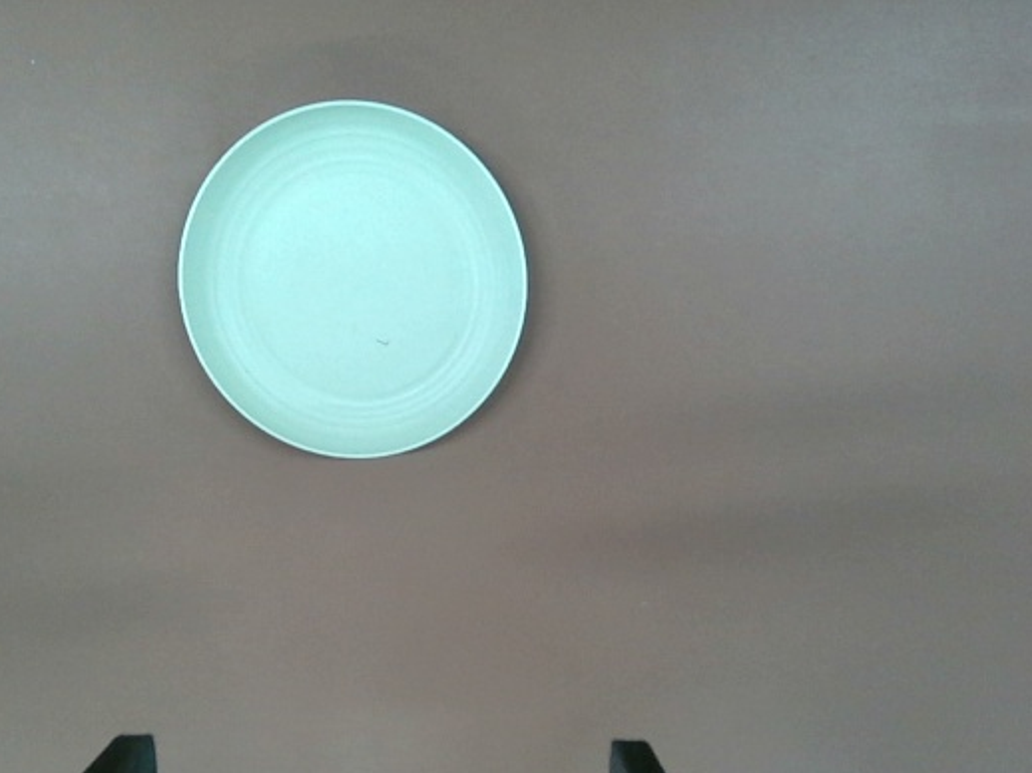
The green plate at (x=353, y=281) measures 22.7 cm across.
